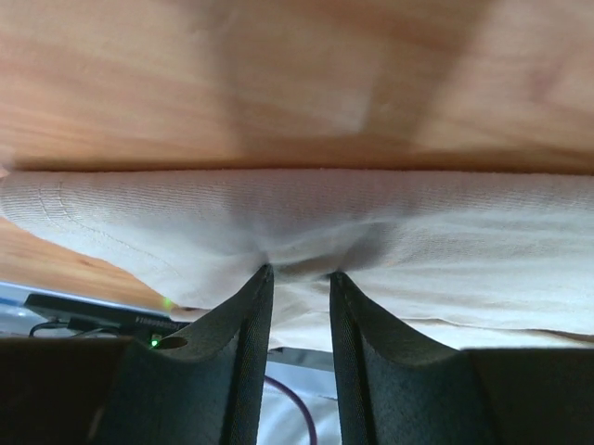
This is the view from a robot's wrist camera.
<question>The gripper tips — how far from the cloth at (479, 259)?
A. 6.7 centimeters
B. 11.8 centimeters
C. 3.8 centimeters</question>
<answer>A.</answer>
